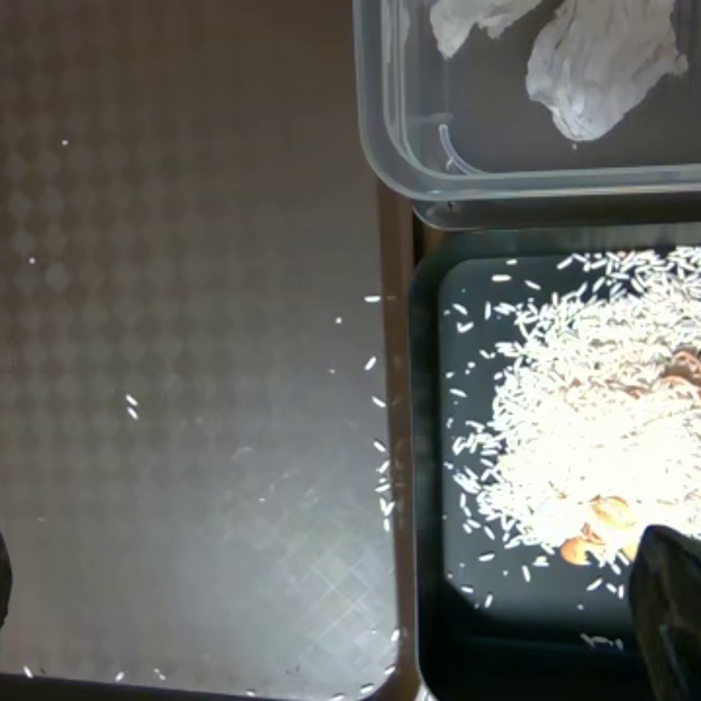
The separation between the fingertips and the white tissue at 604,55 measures 21 centimetres.
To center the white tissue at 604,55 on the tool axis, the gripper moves 10 centimetres to the right and 7 centimetres up.
